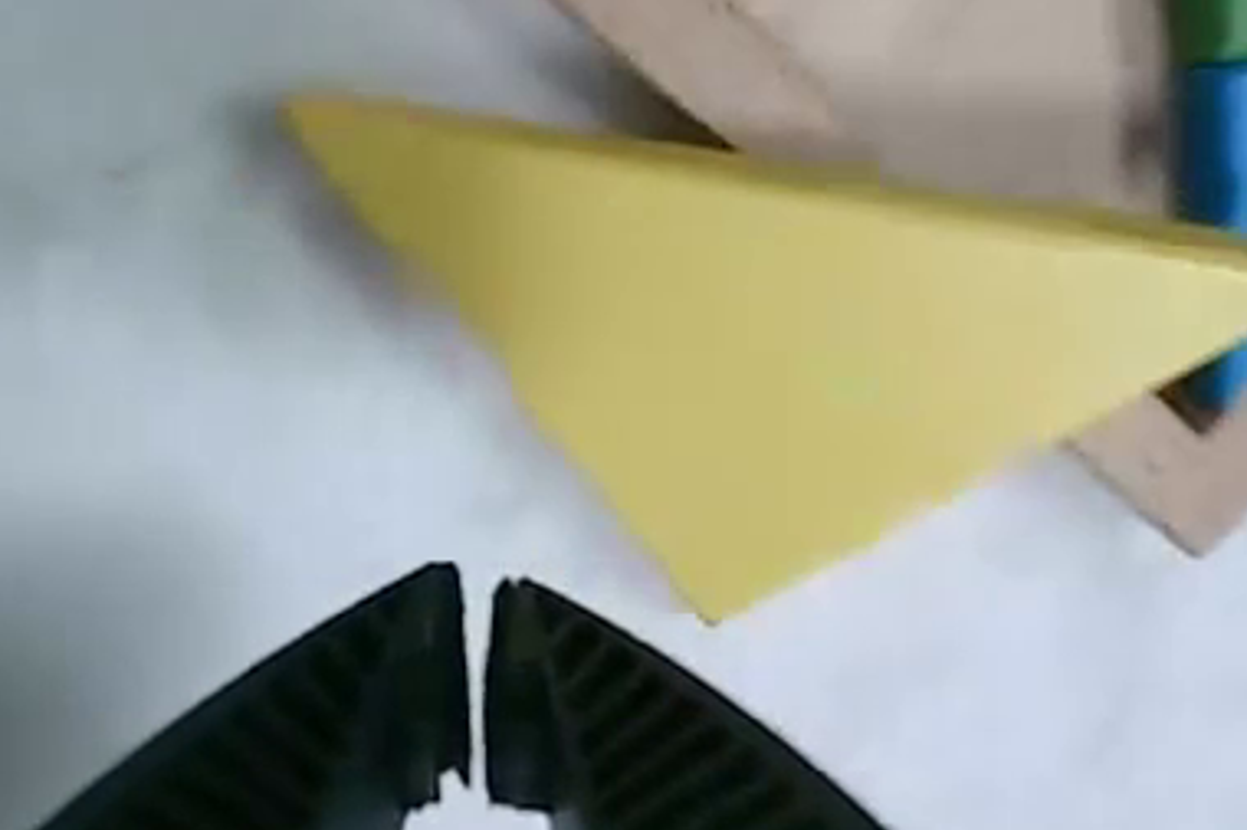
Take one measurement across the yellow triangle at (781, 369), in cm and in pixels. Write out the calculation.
Real size ≈ 4.8 cm
Opposite edges: (744, 604), (813, 170)
Size in pixels = √((813 − 744)² + (604 − 170)²) = 439 px
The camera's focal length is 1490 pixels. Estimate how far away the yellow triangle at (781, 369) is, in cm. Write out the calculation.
Depth = focal length × real size / size in pixels = 1490 × 4.8 / 439 = 16.3 cm
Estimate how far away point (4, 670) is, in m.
0.173
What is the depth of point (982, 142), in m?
0.163
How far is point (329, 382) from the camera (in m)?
0.166
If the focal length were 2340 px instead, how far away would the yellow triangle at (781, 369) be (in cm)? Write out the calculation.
Depth = focal length × real size / size in pixels = 2340 × 4.8 / 439 = 25.6 cm
